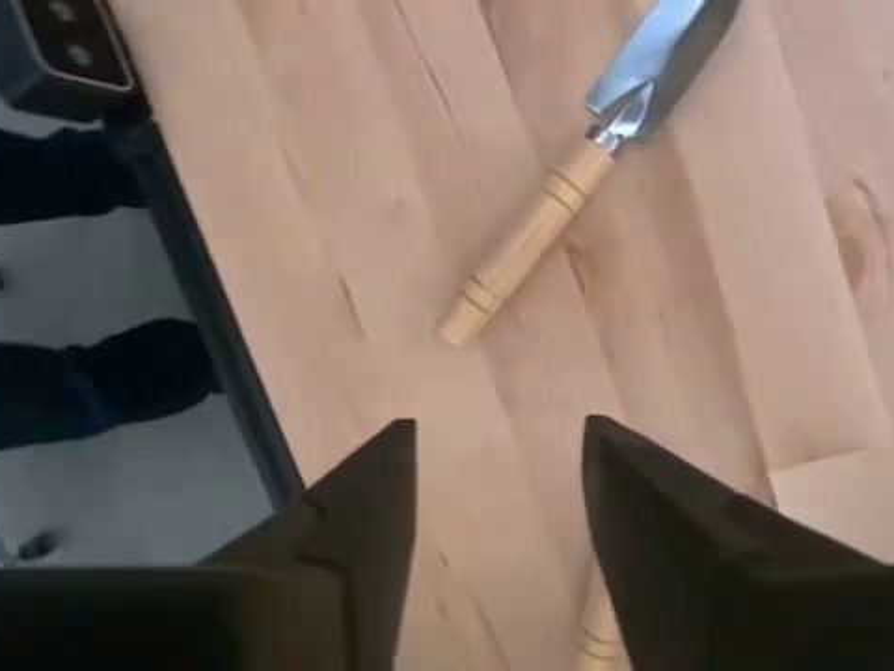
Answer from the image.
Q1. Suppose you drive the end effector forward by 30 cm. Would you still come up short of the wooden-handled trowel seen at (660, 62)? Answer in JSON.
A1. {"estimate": false}

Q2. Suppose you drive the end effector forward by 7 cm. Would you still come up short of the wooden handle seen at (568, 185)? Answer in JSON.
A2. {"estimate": true}

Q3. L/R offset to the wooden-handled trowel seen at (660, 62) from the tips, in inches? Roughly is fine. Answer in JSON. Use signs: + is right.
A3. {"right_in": 3}

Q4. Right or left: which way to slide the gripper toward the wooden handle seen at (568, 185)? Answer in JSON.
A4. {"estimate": "right"}

